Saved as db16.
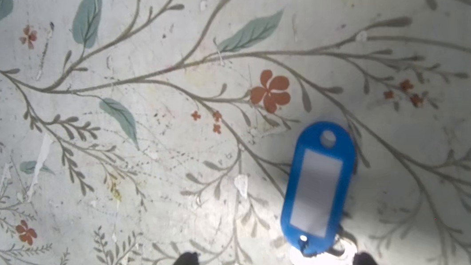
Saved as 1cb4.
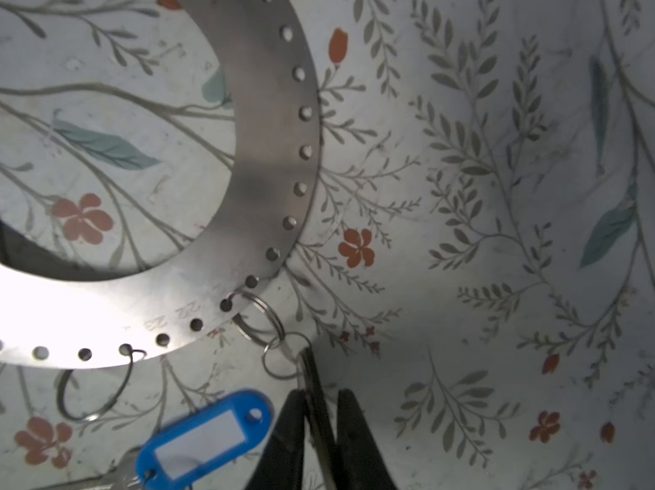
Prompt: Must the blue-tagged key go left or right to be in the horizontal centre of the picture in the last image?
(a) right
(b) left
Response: a

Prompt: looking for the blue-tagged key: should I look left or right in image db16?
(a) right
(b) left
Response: a

